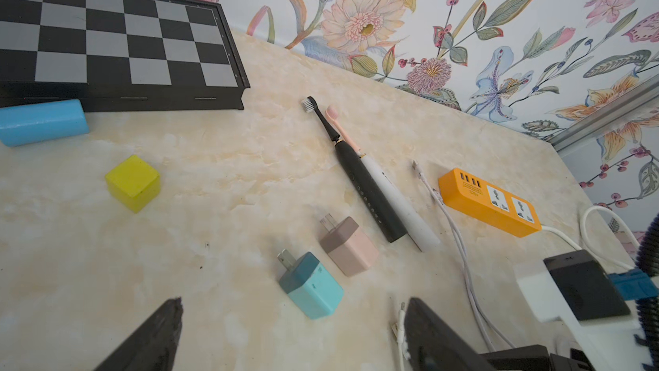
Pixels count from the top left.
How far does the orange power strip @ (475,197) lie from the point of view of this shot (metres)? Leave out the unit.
0.382

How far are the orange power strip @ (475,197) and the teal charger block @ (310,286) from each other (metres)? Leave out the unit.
0.303

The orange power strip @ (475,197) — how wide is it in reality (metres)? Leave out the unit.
0.057

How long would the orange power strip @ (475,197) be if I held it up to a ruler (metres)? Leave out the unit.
0.166

